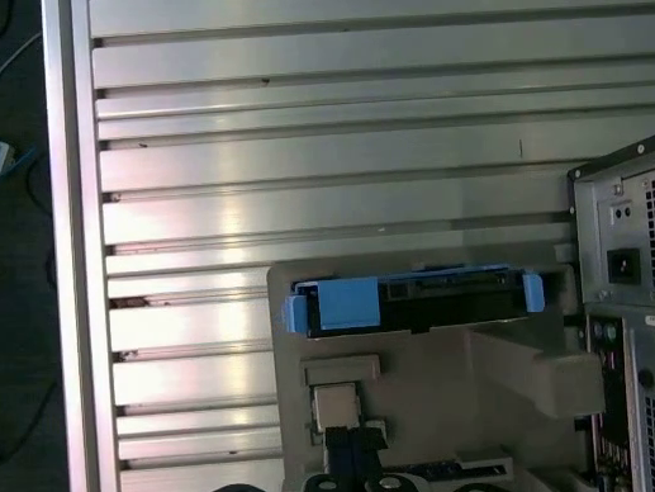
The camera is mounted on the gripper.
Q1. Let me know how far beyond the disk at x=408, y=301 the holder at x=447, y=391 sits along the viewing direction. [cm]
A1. 14.5

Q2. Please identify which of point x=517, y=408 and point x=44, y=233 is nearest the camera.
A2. point x=517, y=408

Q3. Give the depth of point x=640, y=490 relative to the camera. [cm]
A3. 31.8

